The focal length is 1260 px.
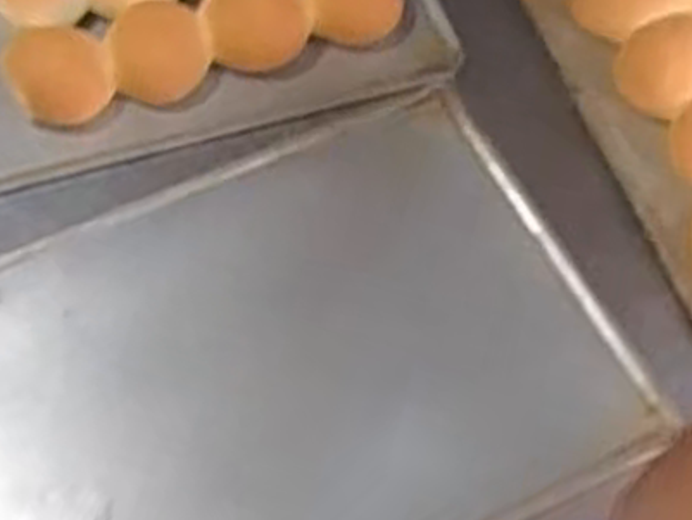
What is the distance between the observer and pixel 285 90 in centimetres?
98.7

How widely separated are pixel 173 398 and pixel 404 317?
0.18 meters

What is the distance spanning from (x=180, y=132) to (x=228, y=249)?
101 millimetres

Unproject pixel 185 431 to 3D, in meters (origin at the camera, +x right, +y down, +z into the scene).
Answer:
(-0.112, 0.119, 0.872)

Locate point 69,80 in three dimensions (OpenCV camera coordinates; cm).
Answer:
(-21.2, -13.8, 96.2)

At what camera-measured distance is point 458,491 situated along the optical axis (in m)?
0.85

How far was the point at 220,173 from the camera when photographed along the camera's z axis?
96.2 cm

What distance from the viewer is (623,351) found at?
0.90 meters

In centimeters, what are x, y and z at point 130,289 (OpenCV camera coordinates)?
(-15.8, 2.2, 92.0)

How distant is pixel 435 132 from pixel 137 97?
0.23m

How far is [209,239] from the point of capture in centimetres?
94.6

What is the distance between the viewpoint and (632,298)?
0.92m

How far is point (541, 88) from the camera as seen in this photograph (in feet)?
3.35

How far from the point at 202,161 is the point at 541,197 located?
261 millimetres

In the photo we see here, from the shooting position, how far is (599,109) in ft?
3.25

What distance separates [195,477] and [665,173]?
0.41 meters

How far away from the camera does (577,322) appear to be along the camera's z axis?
91.0 cm

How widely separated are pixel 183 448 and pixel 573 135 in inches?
15.30
